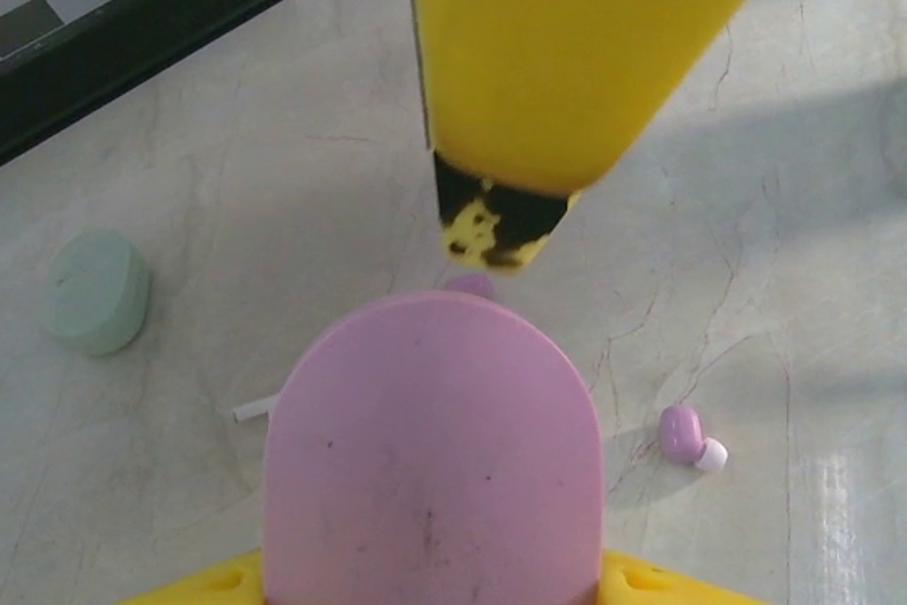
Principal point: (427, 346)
Operator: so where's the lilac-pink bud relative to the camera? x, y, z please, in millimeters, axes x right, y down, z forward.
Robot: (92, 32, 232)
